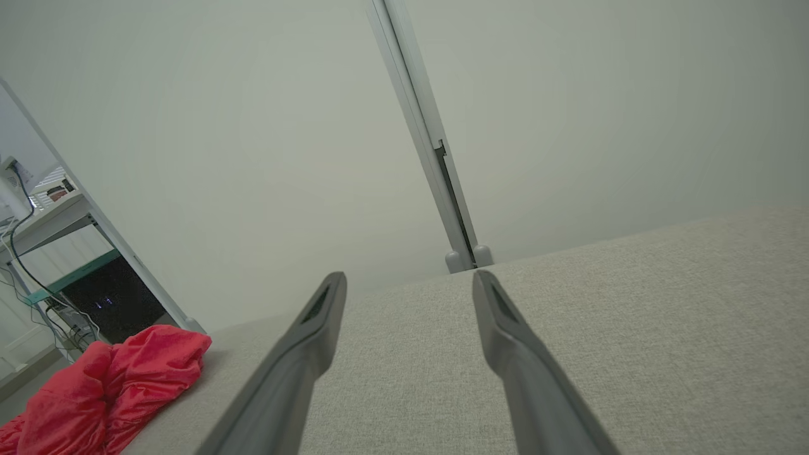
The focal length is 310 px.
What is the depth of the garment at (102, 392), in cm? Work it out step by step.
Actual size ≈ 11.0 cm
Edges: (74, 363), (139, 431)
Size in the image = sqrt((139 - 74)^2 + (431 - 363)^2) = 94 px
Depth = focal length * actual size / size in the image = 310 * 11.0 / 94 = 36.3 cm
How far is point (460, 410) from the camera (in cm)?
23.5
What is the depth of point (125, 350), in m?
0.393
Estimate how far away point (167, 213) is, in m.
0.862
